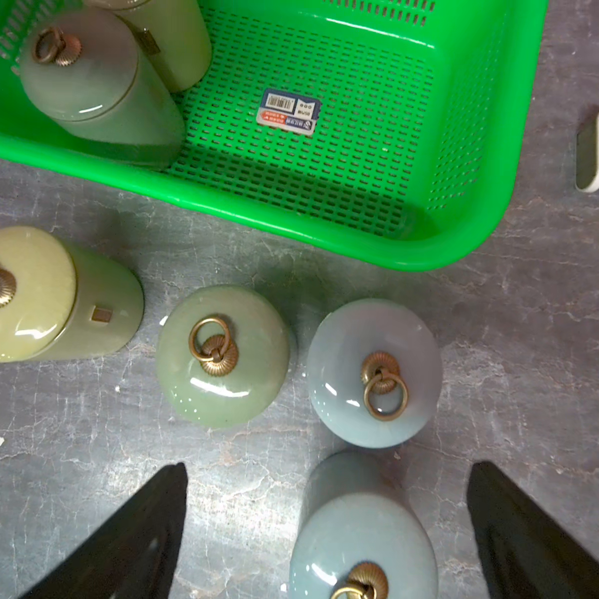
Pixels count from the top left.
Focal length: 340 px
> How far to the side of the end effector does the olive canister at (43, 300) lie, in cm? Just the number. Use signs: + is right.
-17.0
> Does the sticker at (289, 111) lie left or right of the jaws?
left
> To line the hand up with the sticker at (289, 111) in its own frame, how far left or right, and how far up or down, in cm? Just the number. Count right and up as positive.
[-3.3, 9.1]
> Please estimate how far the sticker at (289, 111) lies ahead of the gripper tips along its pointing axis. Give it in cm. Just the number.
29.1
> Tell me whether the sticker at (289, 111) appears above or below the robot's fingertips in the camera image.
above
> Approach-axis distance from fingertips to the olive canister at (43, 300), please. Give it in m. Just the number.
0.116
